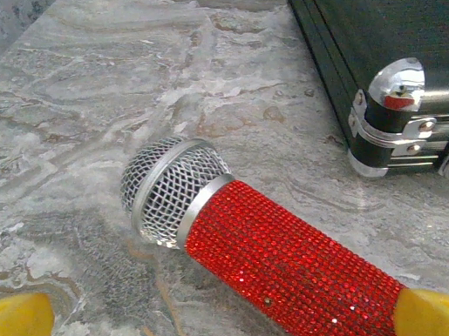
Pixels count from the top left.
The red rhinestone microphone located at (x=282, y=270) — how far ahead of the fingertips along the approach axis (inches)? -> 1.0
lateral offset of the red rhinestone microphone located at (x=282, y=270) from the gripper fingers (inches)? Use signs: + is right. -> +0.8
